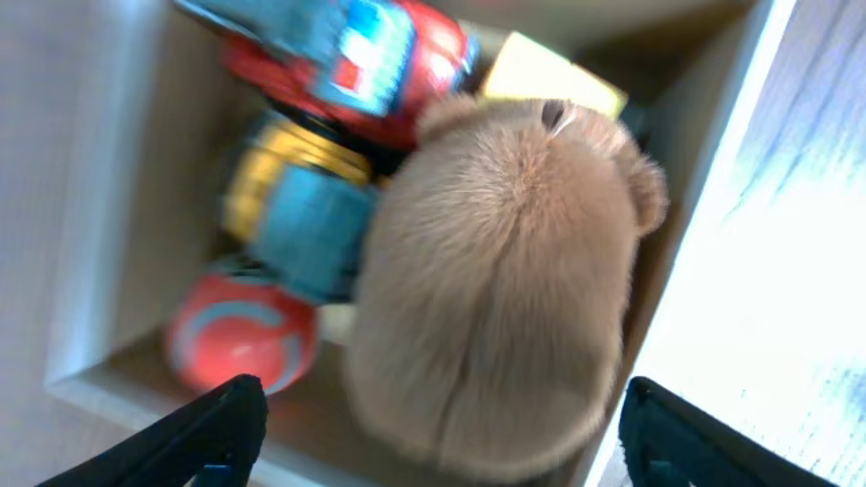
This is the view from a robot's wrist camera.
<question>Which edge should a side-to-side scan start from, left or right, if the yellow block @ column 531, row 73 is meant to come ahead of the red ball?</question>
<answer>right</answer>
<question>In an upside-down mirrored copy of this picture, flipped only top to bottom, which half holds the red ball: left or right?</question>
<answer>left</answer>
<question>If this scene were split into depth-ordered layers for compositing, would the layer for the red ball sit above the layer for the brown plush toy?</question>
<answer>no</answer>
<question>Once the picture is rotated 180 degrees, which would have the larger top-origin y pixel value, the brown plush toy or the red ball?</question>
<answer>the brown plush toy</answer>
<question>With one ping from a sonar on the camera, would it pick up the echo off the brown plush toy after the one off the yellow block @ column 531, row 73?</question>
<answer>no</answer>
